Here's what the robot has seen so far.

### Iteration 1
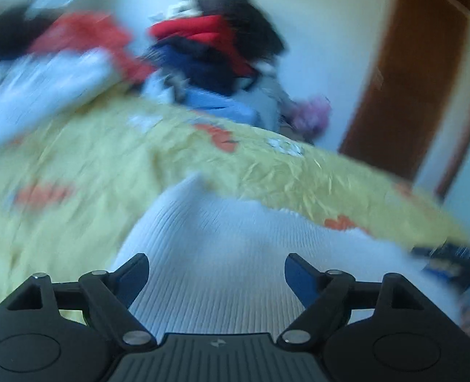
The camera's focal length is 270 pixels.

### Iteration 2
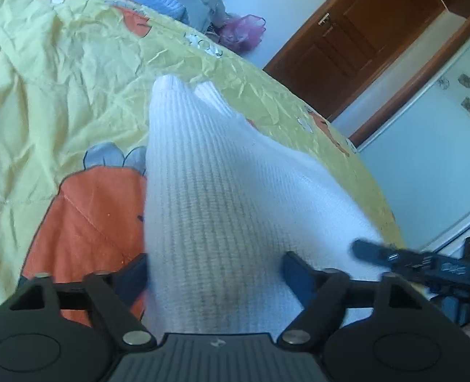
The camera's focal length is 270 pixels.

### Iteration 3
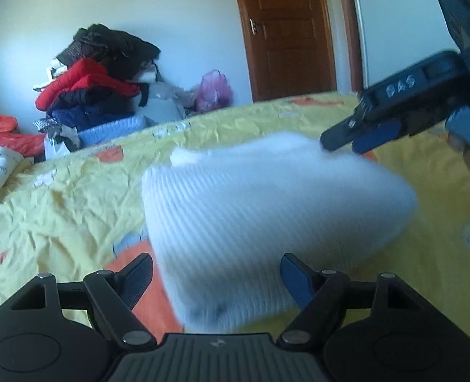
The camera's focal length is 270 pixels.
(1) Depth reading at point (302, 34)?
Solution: 2237mm
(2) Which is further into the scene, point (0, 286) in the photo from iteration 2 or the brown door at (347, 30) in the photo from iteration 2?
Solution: the brown door at (347, 30) in the photo from iteration 2
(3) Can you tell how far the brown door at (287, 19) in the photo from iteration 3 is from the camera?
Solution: 2152mm
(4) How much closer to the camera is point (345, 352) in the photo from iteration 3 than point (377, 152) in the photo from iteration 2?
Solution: 1322mm
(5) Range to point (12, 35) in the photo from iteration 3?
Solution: 1576mm
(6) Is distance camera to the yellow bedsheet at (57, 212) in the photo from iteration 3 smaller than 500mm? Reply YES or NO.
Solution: YES
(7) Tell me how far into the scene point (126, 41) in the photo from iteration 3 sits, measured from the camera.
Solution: 1738mm
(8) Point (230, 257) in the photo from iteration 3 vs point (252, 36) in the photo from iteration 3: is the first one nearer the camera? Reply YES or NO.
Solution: YES
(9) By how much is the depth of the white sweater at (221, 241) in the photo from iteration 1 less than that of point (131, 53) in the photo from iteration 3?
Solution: 1516mm
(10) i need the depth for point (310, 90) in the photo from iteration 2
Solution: 2416mm
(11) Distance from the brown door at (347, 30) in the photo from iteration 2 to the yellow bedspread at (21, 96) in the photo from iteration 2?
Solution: 2547mm
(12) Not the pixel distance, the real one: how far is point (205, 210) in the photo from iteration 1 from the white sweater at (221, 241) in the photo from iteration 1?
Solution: 46mm
